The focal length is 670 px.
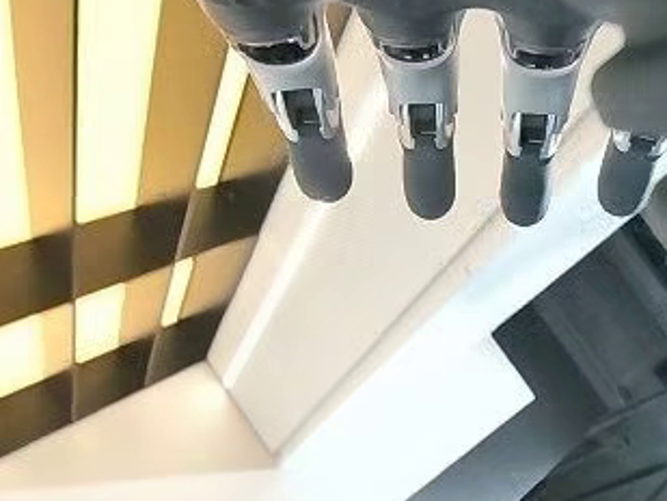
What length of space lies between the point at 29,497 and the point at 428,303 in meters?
0.828

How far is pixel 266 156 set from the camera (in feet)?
3.821

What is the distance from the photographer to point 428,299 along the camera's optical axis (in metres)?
0.936

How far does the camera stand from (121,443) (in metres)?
1.354

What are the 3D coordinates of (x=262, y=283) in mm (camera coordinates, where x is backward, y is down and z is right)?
(-1247, 62, -123)

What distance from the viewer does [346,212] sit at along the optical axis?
1.024 m

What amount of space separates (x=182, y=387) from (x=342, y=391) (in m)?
0.431

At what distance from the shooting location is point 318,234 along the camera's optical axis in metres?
1.089

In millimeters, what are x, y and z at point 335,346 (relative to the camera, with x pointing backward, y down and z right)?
(-1129, 160, 4)

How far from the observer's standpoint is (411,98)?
0.535 ft

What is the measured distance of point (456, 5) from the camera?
3.95 inches

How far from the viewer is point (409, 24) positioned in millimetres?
111

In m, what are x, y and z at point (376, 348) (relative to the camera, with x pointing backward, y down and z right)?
(-1.047, 0.153, 0.066)

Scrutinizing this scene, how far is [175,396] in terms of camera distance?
56.16 inches

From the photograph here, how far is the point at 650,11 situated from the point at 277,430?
135.8 cm
